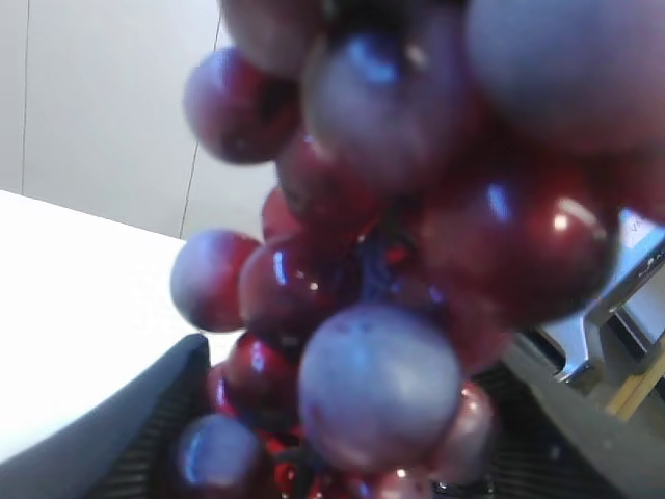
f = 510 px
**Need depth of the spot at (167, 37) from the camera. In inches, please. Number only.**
47.0

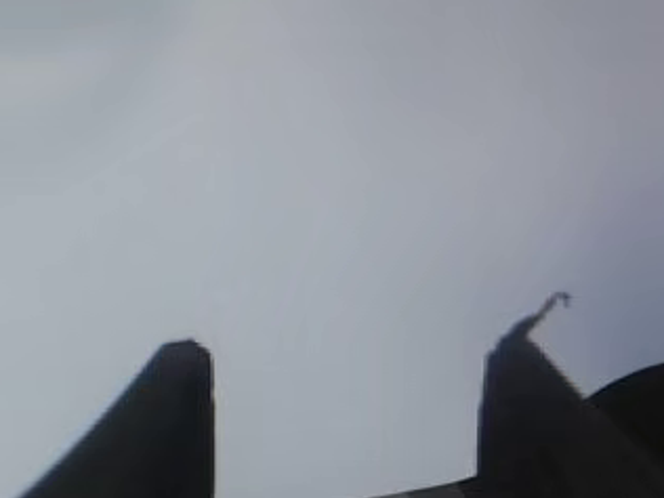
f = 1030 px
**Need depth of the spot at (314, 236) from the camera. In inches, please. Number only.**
10.5

